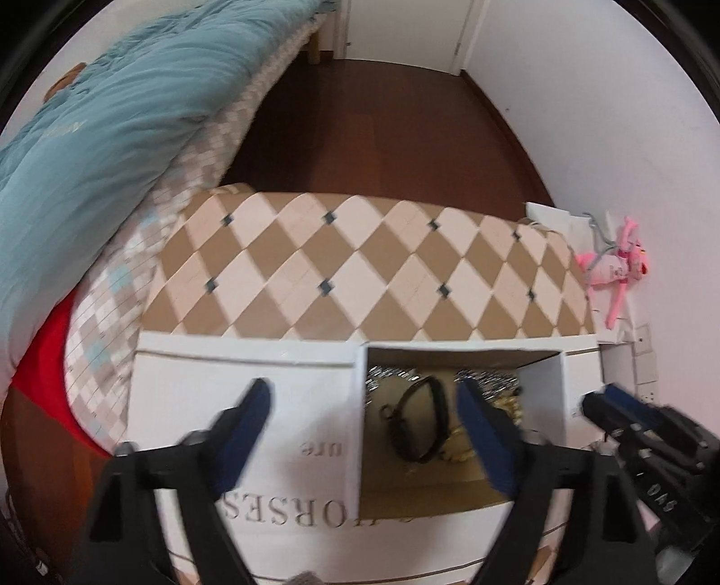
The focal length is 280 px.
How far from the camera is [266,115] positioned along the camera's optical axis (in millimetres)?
1086

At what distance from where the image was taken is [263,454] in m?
0.202

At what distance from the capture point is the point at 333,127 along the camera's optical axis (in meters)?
1.070

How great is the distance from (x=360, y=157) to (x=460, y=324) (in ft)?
3.037

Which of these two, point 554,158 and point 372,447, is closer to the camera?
point 372,447

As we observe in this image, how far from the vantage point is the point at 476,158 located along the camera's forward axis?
109.3cm

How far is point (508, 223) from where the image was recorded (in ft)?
1.088

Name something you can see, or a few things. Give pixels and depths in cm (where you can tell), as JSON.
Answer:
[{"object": "black strap bracelet", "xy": [419, 423]}, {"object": "open cardboard box", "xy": [538, 387], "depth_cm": 21.1}, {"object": "white cloth", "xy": [189, 396], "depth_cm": 21.3}, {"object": "teal duvet", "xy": [90, 126]}]

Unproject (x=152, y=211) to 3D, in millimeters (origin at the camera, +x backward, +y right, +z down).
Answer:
(-276, -270, -110)

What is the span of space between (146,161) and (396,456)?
1.382 ft

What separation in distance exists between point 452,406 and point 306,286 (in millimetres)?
181

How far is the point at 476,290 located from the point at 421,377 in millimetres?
117

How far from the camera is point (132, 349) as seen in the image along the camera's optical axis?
0.224 m

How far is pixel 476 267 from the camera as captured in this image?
297mm

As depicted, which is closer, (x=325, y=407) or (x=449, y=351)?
(x=449, y=351)

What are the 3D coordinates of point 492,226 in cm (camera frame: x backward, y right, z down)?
(-32.5, 17.2, -8.8)

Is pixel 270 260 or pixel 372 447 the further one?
pixel 270 260

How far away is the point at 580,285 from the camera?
0.309 m
